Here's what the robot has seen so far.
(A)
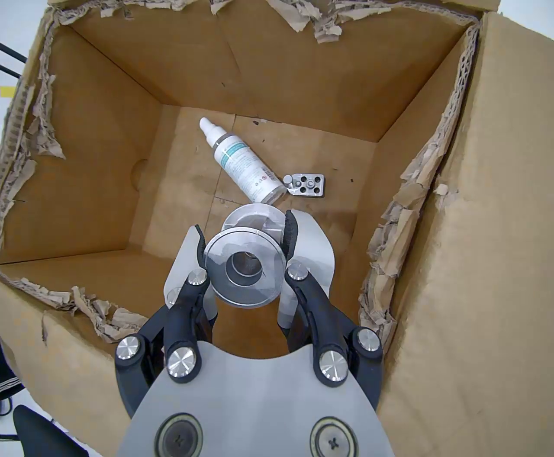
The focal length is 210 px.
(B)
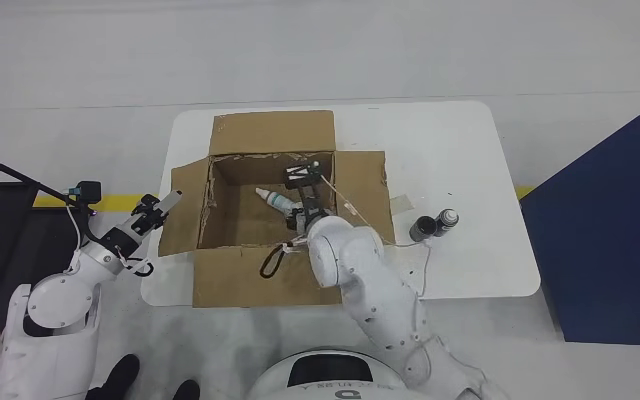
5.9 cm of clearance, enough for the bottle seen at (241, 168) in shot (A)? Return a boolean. True
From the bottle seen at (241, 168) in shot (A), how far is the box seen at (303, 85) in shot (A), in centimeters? 10.1 cm.
